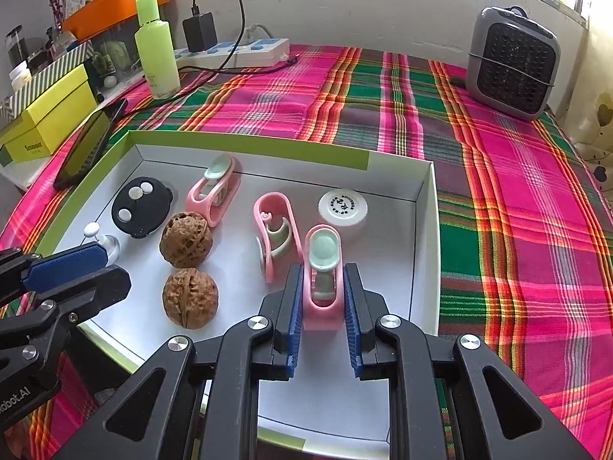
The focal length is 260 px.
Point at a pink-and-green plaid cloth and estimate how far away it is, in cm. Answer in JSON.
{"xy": [534, 192], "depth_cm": 17.3}
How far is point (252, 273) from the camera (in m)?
0.14
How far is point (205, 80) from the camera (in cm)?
31.5
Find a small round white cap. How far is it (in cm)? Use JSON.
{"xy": [343, 207], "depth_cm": 13.9}
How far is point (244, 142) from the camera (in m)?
0.16
